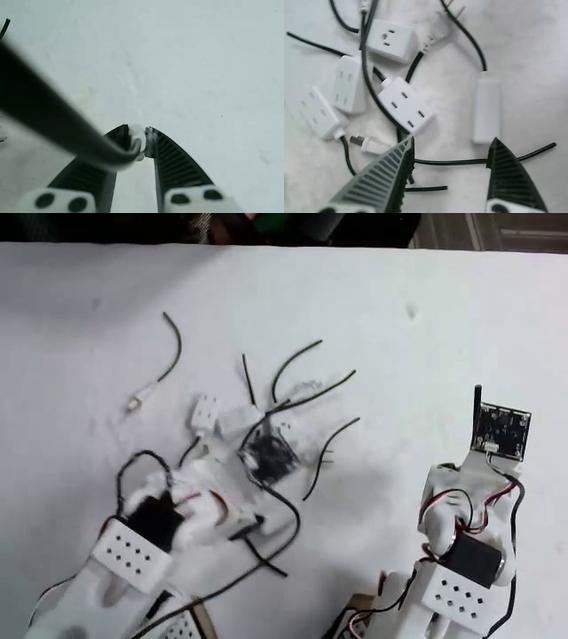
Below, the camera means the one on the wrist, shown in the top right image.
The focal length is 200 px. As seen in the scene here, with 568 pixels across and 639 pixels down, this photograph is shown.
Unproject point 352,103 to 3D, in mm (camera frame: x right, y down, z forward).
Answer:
(-64, 0, 186)

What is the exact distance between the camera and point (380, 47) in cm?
17.8

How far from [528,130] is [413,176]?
0.102 metres

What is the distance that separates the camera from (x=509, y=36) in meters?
0.159

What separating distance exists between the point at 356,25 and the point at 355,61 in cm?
3.4

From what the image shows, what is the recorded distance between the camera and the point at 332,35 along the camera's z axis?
0.630ft

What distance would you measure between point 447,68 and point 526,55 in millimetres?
61

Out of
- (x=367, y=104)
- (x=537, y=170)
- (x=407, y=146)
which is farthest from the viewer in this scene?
(x=367, y=104)

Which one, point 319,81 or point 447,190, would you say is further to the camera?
point 319,81

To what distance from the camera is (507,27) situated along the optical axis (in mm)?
159

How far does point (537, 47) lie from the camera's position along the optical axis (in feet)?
0.505

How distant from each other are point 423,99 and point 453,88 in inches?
1.05

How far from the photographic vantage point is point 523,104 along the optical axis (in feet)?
0.520

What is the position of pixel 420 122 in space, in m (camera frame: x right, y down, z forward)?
(-0.001, 0.016, 0.172)

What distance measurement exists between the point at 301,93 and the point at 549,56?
222mm

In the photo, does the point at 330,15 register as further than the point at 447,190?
Yes

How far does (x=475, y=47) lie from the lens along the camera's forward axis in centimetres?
16.3

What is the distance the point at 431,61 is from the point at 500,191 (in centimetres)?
11.6

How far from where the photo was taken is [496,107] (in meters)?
0.161

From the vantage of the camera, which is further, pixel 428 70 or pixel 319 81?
pixel 319 81

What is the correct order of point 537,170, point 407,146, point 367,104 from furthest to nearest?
1. point 367,104
2. point 537,170
3. point 407,146

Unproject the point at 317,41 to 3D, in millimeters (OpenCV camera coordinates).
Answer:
(-101, -61, 195)

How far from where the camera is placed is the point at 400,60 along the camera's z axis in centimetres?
17.7
